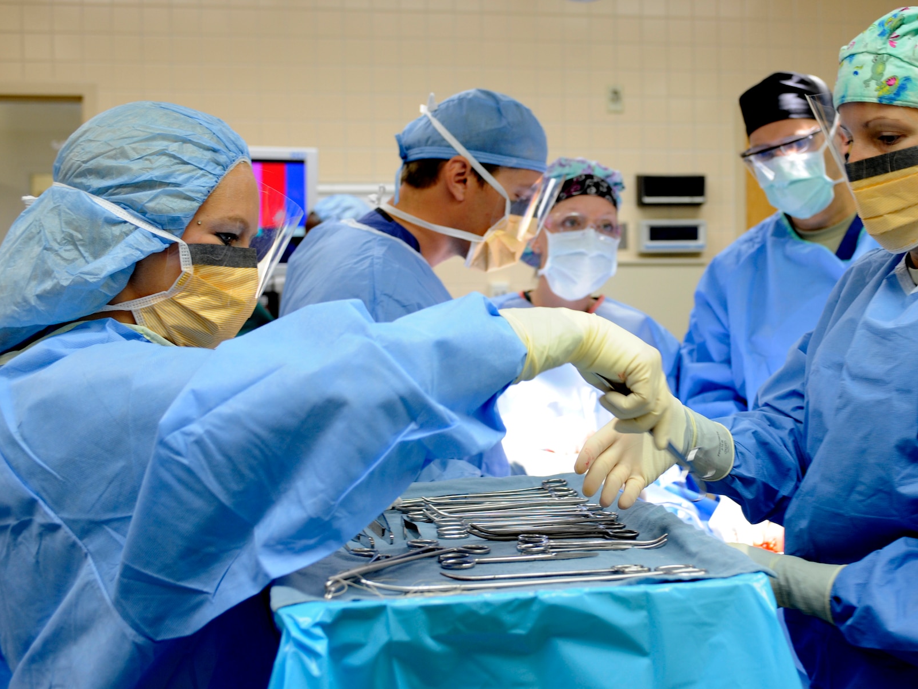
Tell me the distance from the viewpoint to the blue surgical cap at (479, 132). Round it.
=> About 7 ft.
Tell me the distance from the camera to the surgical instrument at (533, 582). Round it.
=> About 3 ft.
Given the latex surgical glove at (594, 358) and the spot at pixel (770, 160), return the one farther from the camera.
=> The spot at pixel (770, 160).
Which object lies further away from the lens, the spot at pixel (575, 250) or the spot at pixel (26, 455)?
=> The spot at pixel (575, 250).
